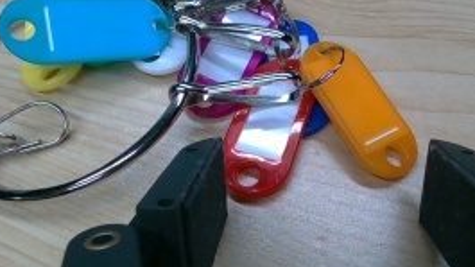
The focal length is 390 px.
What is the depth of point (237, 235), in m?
0.107
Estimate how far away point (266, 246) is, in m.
0.106
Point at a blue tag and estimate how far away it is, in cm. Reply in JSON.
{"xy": [92, 27], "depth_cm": 12.0}
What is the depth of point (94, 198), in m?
0.112
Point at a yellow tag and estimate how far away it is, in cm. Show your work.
Position in the image: (371, 126)
Endpoints: (314, 46), (404, 173)
Size in pixels = √((404 - 314)² + (173 - 46)²) = 156 px
True size ≈ 4.7 cm
Distance = focal length · true size / size in pixels = 390 · 4.7 / 156 = 11.8 cm
